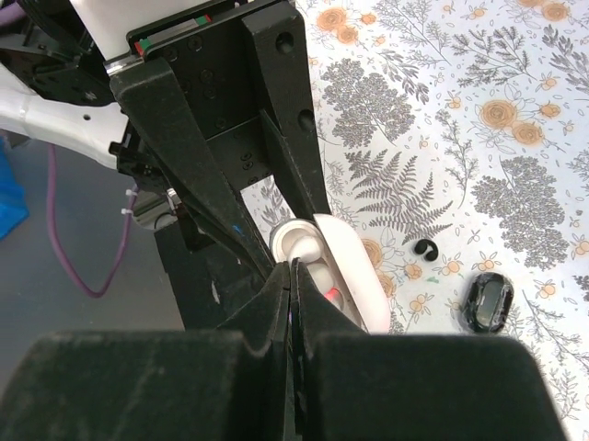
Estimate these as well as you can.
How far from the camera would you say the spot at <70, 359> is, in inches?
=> 1.3 in
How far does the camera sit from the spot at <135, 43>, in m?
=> 0.133 m
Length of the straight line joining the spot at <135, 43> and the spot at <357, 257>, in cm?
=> 11.8 cm
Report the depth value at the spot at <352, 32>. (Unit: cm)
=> 52.6 cm
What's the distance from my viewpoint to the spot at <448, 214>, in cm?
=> 41.9 cm
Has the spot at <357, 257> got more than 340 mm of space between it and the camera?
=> No
